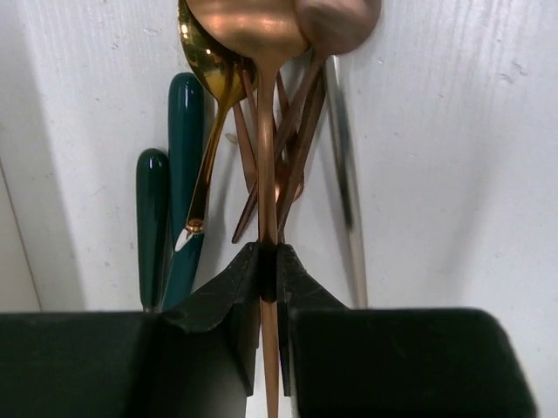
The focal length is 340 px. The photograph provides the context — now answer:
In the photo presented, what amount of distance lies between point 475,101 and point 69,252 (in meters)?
0.204

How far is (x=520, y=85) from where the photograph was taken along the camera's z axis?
0.127 metres

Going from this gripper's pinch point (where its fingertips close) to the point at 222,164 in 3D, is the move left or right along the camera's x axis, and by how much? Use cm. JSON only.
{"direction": "left", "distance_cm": 2.0}

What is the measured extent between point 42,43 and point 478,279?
218mm

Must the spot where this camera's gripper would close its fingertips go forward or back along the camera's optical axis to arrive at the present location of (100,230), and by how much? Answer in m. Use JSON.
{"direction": "forward", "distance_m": 0.022}

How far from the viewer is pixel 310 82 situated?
130mm

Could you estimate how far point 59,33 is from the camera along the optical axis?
139 millimetres

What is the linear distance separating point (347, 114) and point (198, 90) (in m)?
0.060

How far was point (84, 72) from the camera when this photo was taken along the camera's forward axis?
0.472 ft

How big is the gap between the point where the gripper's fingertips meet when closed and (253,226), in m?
0.016

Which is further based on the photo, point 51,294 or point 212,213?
point 51,294

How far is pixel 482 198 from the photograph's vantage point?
144mm

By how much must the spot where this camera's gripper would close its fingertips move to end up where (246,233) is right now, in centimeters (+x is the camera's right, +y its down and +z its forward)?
(-1.1, -0.7, 1.2)

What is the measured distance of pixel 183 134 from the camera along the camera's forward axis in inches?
5.40

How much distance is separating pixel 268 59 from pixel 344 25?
29 millimetres

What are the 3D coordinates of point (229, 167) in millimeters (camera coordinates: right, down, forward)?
(-23, -20, 150)

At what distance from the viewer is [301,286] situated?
0.306ft

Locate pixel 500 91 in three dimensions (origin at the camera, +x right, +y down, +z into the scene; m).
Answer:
(0.083, -0.047, 0.129)

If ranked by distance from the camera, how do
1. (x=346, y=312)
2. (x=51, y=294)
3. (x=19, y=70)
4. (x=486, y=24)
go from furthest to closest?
(x=51, y=294)
(x=19, y=70)
(x=486, y=24)
(x=346, y=312)

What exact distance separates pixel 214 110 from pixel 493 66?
0.109m

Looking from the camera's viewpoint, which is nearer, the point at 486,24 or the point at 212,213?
the point at 486,24

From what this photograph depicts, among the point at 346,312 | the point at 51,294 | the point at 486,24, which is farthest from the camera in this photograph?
the point at 51,294

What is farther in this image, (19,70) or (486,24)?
(19,70)

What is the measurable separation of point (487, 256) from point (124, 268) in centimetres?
17.8

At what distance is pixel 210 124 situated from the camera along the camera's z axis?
0.473ft

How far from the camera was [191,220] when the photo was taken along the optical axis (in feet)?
0.488

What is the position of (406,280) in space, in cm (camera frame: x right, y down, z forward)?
(6.0, 3.2, 16.2)
